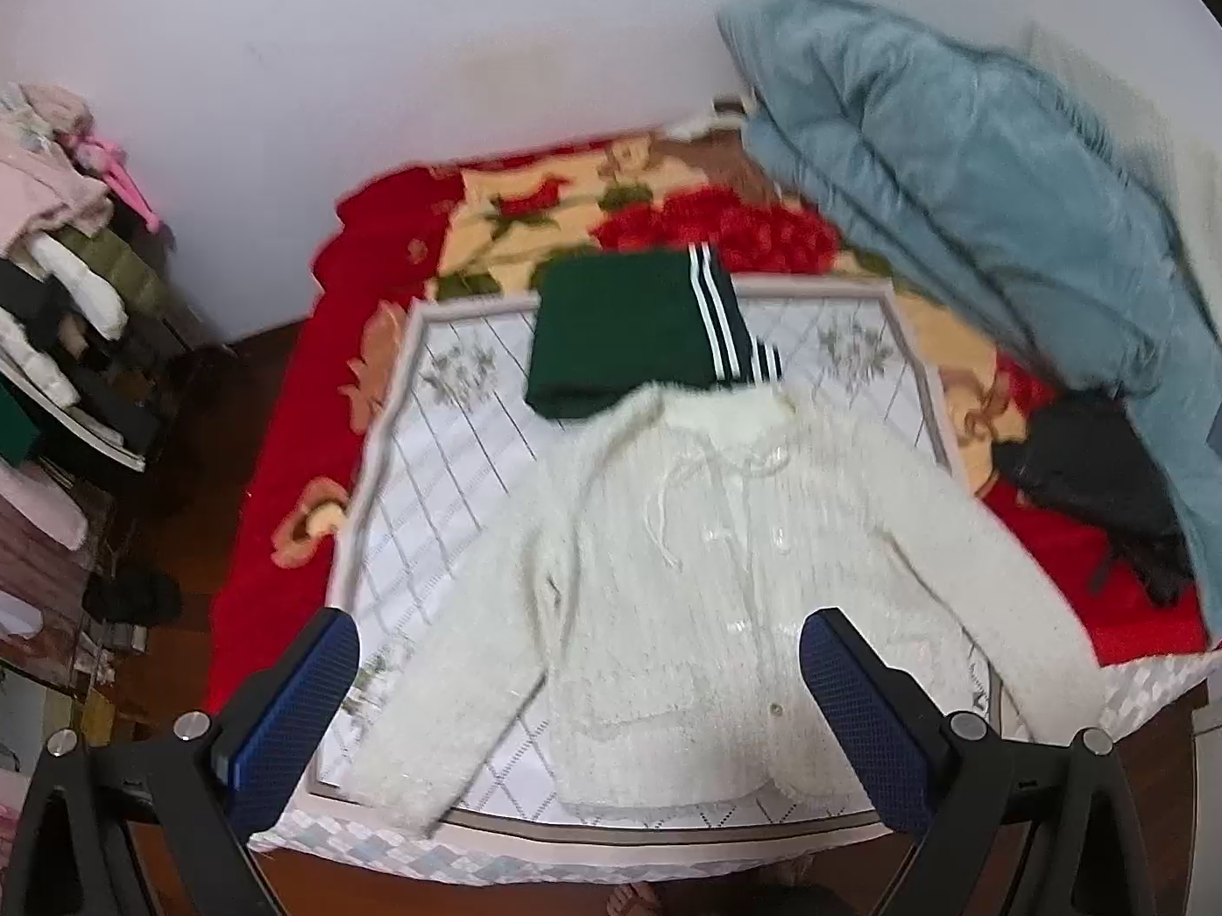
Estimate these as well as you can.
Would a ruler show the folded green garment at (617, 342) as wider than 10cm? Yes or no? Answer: yes
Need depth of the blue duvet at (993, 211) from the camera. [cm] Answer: 52.5cm
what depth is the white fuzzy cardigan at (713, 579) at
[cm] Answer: 58.1cm
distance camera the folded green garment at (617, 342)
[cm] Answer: 68.5cm
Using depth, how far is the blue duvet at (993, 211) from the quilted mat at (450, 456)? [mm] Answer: 882mm
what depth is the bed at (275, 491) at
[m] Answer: 0.734m
